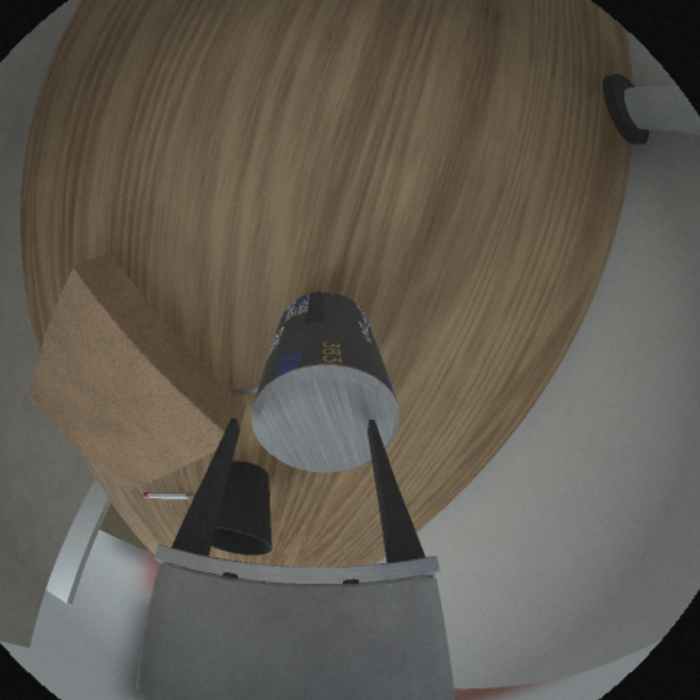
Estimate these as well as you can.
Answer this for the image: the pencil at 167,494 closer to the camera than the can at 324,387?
Nope

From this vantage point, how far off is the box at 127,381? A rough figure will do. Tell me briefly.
Looks like 171 millimeters.

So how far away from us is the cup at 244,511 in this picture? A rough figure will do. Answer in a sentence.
It's 232 millimeters away.

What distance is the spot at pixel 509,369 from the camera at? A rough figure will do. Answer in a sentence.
The spot at pixel 509,369 sits about 262 millimeters away.

